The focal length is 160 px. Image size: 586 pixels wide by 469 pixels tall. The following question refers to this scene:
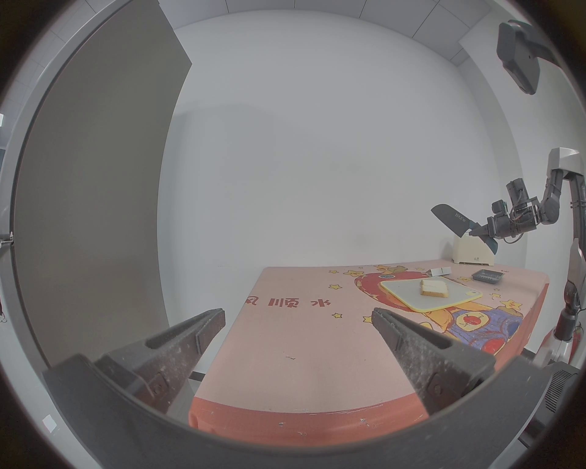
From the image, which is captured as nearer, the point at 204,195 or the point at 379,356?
the point at 379,356

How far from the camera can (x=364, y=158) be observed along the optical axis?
675 mm

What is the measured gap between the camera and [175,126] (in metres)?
0.621

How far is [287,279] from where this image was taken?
50.5 centimetres

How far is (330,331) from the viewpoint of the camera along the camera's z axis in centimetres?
23.3

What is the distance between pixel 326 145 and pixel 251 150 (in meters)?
0.336

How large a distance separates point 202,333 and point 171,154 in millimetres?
906

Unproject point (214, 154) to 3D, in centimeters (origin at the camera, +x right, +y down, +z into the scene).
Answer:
(-36.0, -36.4, 64.0)

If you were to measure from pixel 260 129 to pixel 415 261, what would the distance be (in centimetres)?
100.9

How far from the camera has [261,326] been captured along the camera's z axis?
24.6 centimetres

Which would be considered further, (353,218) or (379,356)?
(353,218)

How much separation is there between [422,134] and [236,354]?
1241mm

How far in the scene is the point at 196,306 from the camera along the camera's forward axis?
653 mm

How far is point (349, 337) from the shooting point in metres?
0.215

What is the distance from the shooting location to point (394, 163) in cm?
68.3

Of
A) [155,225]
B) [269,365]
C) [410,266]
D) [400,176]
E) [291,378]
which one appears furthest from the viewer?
[400,176]

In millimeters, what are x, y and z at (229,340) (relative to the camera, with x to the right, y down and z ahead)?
(-94, 160, 201)

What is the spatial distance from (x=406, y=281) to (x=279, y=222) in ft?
1.699

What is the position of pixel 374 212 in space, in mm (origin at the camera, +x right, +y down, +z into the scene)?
(374, -96, 684)

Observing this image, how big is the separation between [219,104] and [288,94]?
0.355 m

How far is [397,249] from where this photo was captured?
694 mm

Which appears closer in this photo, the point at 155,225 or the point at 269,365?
the point at 269,365

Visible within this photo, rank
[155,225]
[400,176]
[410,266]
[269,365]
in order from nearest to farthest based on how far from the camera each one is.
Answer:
[269,365]
[155,225]
[410,266]
[400,176]
